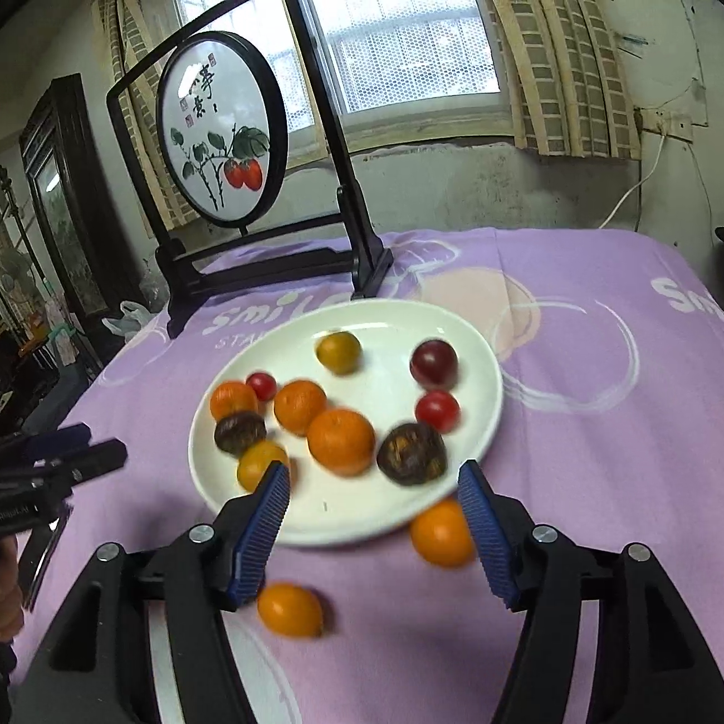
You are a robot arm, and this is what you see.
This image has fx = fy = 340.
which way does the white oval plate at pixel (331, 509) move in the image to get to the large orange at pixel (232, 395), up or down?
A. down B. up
B
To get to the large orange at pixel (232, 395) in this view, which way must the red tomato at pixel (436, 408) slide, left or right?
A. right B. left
B
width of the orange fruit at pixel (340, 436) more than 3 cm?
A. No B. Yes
B
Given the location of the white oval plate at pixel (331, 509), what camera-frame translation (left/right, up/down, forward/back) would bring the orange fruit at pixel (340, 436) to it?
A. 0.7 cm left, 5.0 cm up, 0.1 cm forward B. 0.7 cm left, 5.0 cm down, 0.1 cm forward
B
